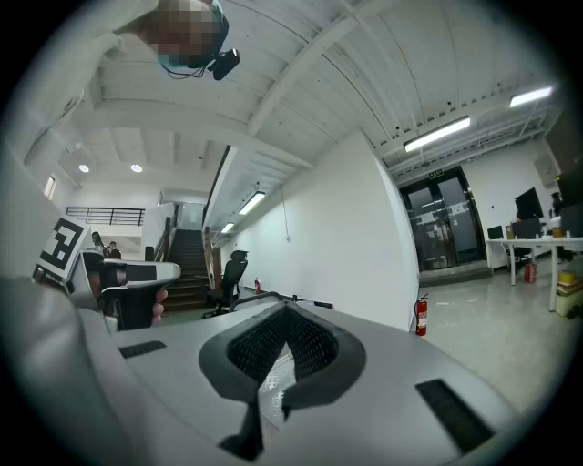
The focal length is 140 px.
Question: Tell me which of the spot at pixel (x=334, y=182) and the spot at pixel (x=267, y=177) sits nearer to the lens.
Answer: the spot at pixel (x=334, y=182)

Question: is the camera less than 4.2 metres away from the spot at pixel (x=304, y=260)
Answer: yes

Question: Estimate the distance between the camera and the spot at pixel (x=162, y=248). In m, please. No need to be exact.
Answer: 2.9 metres

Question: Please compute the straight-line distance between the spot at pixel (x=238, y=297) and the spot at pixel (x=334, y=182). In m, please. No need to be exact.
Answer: 2.2 metres

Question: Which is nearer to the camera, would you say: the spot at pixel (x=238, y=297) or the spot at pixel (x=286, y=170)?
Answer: the spot at pixel (x=238, y=297)

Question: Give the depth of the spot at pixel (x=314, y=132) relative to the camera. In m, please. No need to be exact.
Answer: 1.7 metres

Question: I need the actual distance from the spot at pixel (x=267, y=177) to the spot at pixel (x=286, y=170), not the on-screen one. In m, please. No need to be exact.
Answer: 0.4 metres

